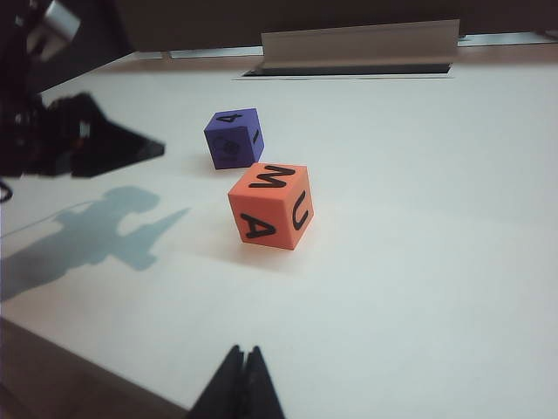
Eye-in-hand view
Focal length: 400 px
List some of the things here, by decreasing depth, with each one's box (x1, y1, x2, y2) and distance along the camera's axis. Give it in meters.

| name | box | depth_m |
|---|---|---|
| purple cube | [204, 108, 264, 169] | 0.432 |
| orange cube | [228, 163, 314, 250] | 0.299 |

